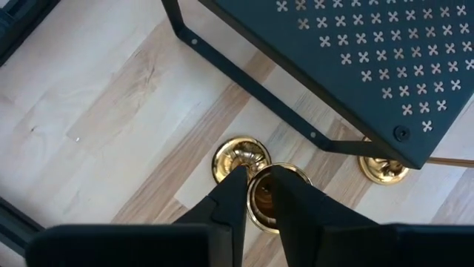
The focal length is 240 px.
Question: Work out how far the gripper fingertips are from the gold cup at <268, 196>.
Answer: 0.9 cm

